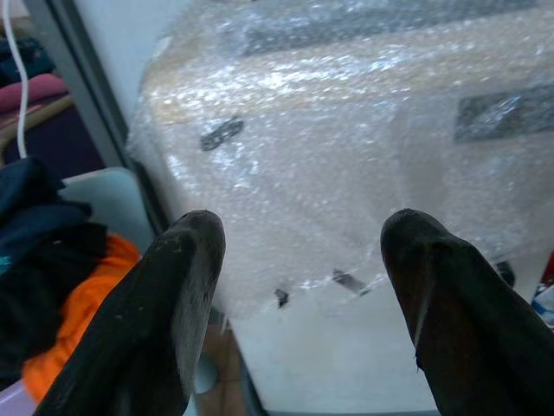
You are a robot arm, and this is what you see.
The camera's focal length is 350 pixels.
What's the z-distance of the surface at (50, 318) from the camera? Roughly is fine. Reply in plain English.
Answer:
Roughly 35 cm from the viewpoint.
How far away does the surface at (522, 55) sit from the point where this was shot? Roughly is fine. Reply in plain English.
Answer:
Looks like 31 cm.
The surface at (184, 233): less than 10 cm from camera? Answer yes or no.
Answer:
yes
